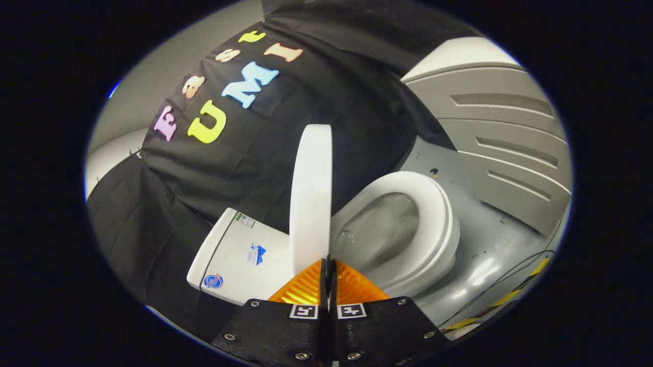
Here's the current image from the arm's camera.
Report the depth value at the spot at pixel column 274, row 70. The camera is 77 centimetres from the spot at pixel column 274, row 70.
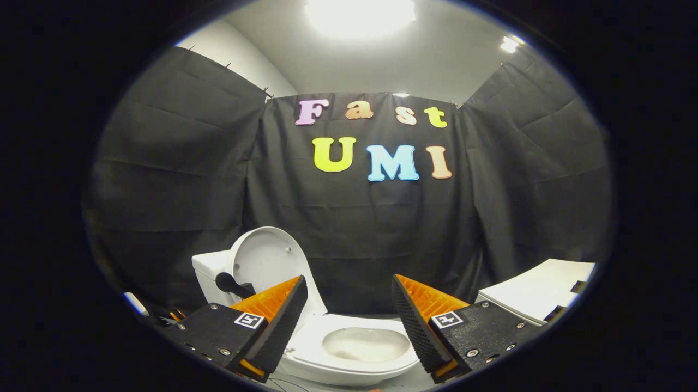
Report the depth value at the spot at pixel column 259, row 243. The camera is 41 centimetres from the spot at pixel column 259, row 243.
